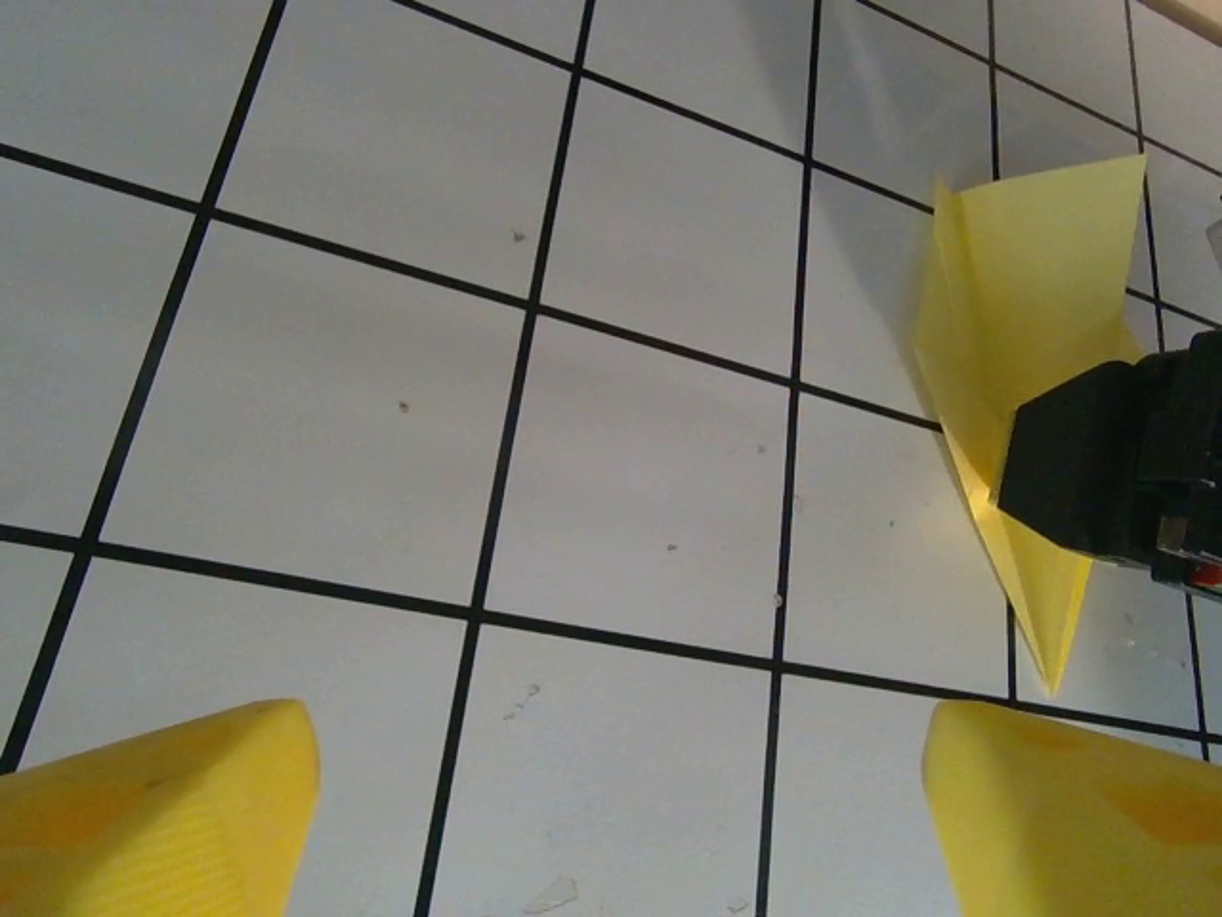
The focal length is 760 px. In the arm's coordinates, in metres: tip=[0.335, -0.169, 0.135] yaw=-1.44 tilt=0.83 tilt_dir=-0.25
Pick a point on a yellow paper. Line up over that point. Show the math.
Yellow paper: at (1028, 262)
Where the gripper would land: (442, 711)
Error right in the picture ≈ 0.226 m
Error up in the picture ≈ 0.178 m
Picture right, in the arm's axes = (cos(yaw), sin(yaw)) = (cos(-1.44), sin(-1.44)) = (0.130, -0.991)
Picture up, in the arm's axes = (-sin(yaw), cos(yaw)) = (0.991, 0.130)
Move = error right × picture right + error up × picture up = 0.226 × (0.130, -0.991) + 0.178 × (0.991, 0.130) = (0.206, -0.201) m
Goal = tip + move = (0.335, -0.169) + (0.206, -0.201) = (0.541, -0.370) m
Length of the move = √(0.206² + (-0.201)²) = 0.288 m
Already lined up (within 0.02 m)? 0.288 ≥ 0.02, so no
